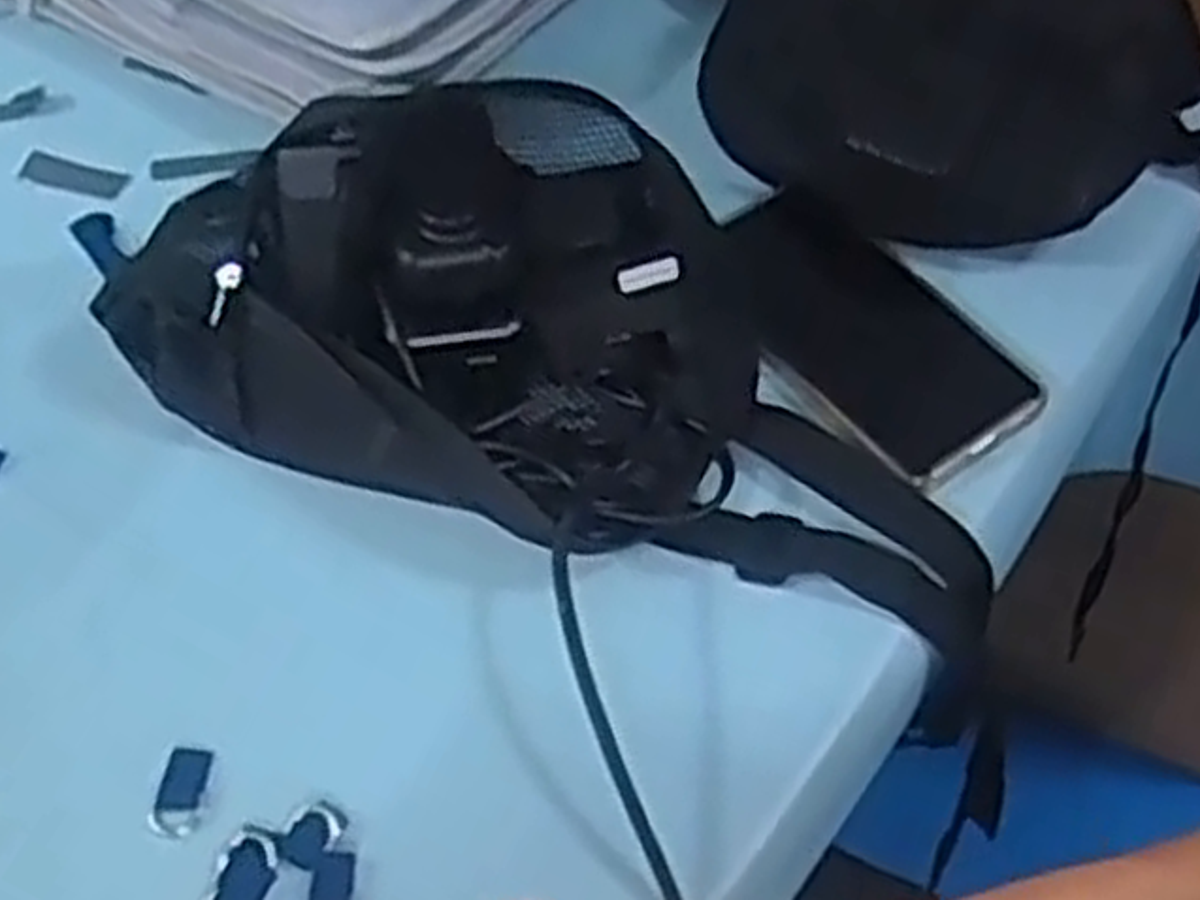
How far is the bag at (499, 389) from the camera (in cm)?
57.5
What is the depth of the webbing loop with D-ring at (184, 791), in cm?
50.1
